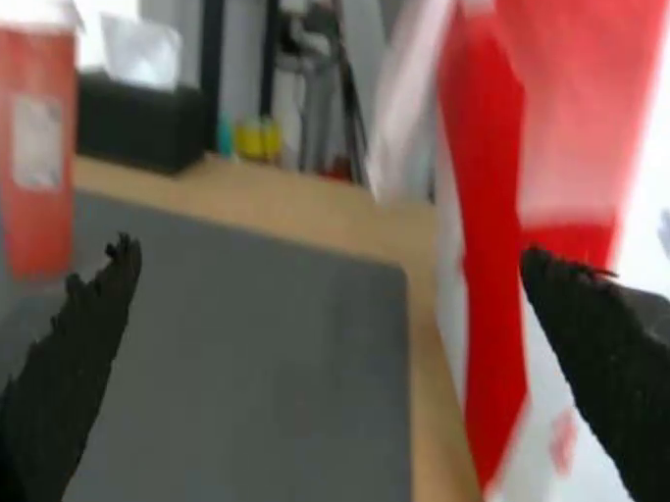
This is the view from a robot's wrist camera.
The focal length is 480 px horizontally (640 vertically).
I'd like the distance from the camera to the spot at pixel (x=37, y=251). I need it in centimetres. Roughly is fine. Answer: Approximately 42 cm.
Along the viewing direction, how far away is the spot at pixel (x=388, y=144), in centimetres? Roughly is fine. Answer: Approximately 30 cm.
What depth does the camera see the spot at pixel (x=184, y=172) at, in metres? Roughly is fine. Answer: Approximately 0.76 m.
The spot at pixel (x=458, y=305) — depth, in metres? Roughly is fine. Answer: Approximately 0.31 m.
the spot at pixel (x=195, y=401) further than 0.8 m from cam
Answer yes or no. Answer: No.
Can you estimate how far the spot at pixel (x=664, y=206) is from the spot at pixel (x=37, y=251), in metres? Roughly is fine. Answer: Approximately 0.47 m.
